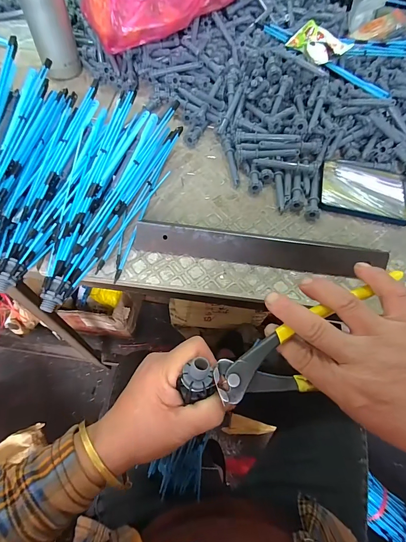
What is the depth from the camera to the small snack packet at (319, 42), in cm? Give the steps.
Edges: (285, 43), (353, 45)
Actual size parallel to the image plane ≈ 11.8 cm
Size in the image = √((353 - 285)² + (45 - 43)²) = 68 px
Focal length ≈ 300 px
Distance from the camera = focal length × actual size / size in the image = 300 × 11.8 / 68 = 52.1 cm
